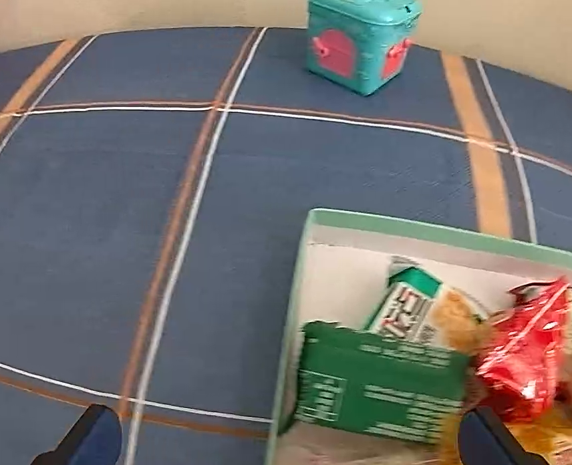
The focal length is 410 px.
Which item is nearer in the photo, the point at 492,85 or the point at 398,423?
the point at 398,423

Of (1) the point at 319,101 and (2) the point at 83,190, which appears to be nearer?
(2) the point at 83,190

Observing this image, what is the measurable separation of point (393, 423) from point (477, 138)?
25.3cm

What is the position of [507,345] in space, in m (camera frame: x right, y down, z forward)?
(0.087, 0.041, 0.139)

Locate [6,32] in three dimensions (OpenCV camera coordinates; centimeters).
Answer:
(-38.4, -29.9, 42.8)

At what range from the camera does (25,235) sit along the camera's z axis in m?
0.249

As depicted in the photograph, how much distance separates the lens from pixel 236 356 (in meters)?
0.207

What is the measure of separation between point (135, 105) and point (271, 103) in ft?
0.378

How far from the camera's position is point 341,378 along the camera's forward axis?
158 millimetres

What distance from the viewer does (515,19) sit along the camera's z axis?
0.375m

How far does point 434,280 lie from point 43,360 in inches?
8.82

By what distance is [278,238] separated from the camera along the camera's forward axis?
0.249m

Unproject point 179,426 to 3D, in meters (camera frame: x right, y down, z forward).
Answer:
(-0.054, 0.096, 0.185)

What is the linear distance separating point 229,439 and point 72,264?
0.147 metres

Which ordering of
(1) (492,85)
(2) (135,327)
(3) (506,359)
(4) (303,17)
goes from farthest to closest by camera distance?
(4) (303,17), (1) (492,85), (2) (135,327), (3) (506,359)

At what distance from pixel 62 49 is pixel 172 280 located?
362 millimetres

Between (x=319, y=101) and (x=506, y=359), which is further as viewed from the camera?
(x=319, y=101)

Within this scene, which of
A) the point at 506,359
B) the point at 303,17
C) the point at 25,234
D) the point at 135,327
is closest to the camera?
the point at 506,359

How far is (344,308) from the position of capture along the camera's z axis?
223mm

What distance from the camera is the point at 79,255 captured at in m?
0.241

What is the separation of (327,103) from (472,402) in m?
0.255

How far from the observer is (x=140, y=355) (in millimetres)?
206

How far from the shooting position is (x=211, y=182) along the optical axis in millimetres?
273
